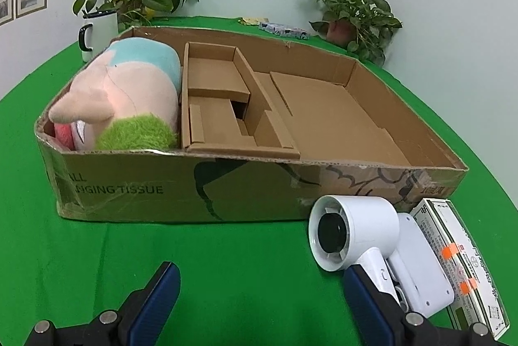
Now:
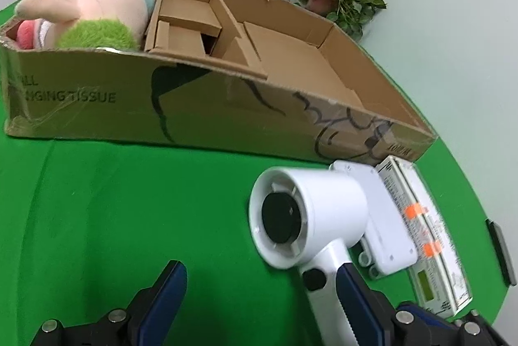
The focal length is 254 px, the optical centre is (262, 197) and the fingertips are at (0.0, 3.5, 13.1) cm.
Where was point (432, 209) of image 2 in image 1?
[468, 246]
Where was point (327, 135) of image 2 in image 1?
[363, 193]
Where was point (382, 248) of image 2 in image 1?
[418, 296]
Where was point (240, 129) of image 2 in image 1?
[281, 204]
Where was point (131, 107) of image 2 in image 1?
[178, 196]
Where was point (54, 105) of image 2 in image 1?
[105, 196]
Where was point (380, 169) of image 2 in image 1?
[415, 213]
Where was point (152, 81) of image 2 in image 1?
[194, 174]
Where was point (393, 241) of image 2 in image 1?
[429, 287]
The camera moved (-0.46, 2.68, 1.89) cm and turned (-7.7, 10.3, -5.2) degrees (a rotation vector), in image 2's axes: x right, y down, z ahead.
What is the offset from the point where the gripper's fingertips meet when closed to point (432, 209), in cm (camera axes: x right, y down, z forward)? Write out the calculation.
Same point in image 1: (468, 246)
Lens distortion: too large to triangulate
Depth ≈ 23.2 cm
Right of the camera ≈ 18.5 cm
Down from the camera ≈ 1.4 cm
From the fingertips = (right, down, depth) - fingertips = (18.5, 1.4, 23.2) - (0.0, 3.5, 13.1) = (18.5, -2.1, 10.1) cm
Would the fingertips close on that exact spot? no
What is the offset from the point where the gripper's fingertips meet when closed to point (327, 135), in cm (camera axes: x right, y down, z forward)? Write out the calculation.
Same point in image 1: (363, 193)
Lens distortion: too large to triangulate
Depth ≈ 20.6 cm
Right of the camera ≈ 5.5 cm
Down from the camera ≈ -5.3 cm
From the fingertips = (right, down, depth) - fingertips = (5.5, -5.3, 20.6) - (0.0, 3.5, 13.1) = (5.5, -8.8, 7.5) cm
Would the fingertips close on that exact spot? no
